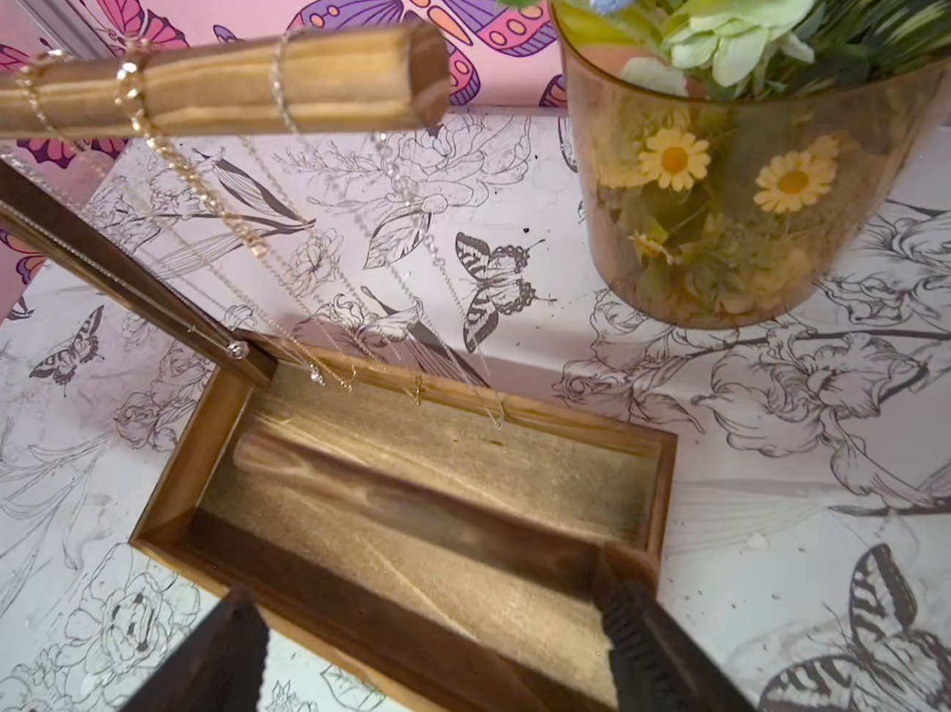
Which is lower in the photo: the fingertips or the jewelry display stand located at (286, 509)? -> The fingertips.
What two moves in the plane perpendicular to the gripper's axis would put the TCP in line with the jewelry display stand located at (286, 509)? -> Left 9.9 cm, down 15.6 cm.
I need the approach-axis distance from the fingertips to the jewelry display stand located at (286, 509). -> Roughly 18.2 cm.
